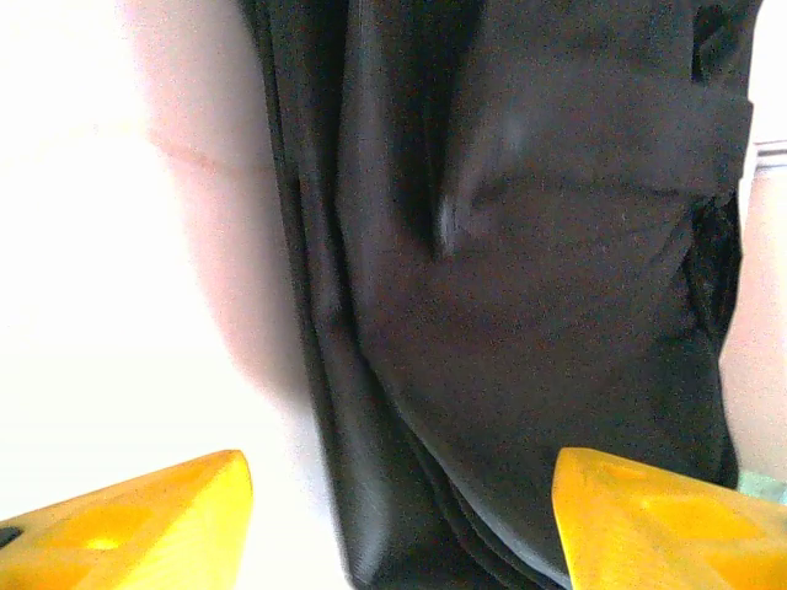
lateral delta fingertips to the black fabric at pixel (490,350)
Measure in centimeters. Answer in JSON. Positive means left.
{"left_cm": -3.8}
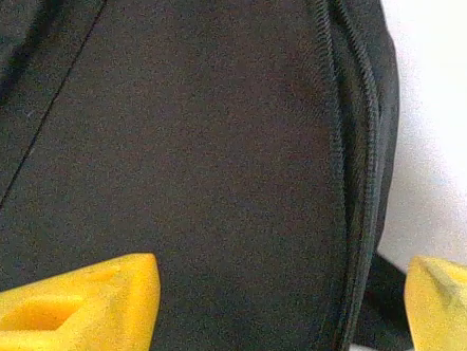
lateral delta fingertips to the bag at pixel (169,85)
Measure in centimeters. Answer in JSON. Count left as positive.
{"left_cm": 5.6}
